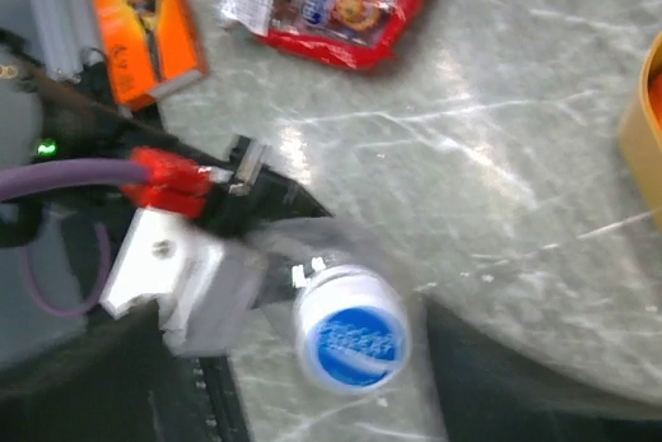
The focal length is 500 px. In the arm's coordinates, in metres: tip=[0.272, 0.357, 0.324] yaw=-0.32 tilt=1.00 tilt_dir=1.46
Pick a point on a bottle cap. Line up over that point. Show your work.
Bottle cap: pixel (353, 326)
Where the gripper would land: (292, 306)
Gap right in the image ≈ 0.021 m
Gap up in the image ≈ -0.006 m
Image right, in the arm's axes = (cos(yaw), sin(yaw)) = (cos(-0.32), sin(-0.32)) = (0.949, -0.315)
Image up, in the arm's axes = (-sin(yaw), cos(yaw)) = (0.315, 0.949)
Move = gap right × image right + gap up × image up = 0.021 × (0.949, -0.315) + (-0.006) × (0.315, 0.949) = (0.018, -0.012) m
Target = tip + move = (0.272, 0.357) + (0.018, -0.012) = (0.290, 0.345) m
Distance to move = √(0.018² + (-0.012)²) = 0.022 m
Lined up already (within 0.02 m)? 0.022 ≥ 0.02, so no
